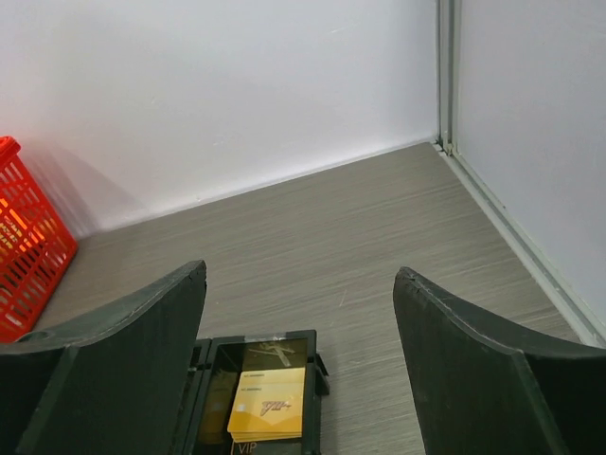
<question>need distance the surface at (53, 33) to the surface at (334, 94)
[m]</question>
<answer>0.46 m.</answer>
<question>At what distance from the camera does the surface at (501, 157) appear (m)?</question>
<answer>0.54 m.</answer>
<question>What's the distance from my viewpoint to the surface at (505, 250) (m)?</question>
<answer>0.49 m.</answer>
<question>Of the two, the surface at (53, 33) and the surface at (583, 129), which is closest to the camera?</question>
<answer>The surface at (583, 129).</answer>
<question>Which one is deeper in the image, the surface at (384, 375) or the surface at (43, 307)?</question>
<answer>The surface at (43, 307).</answer>
<question>Please tell me the depth of the surface at (334, 94) as seen from the camera. [m]</question>
<answer>0.67 m.</answer>
<question>how far is it the surface at (501, 157) to the surface at (583, 129)
[m]</question>
<answer>0.18 m.</answer>
<question>Roughly how far is the surface at (43, 307) from the surface at (505, 250) in the actual scene (m)?</question>
<answer>0.74 m.</answer>
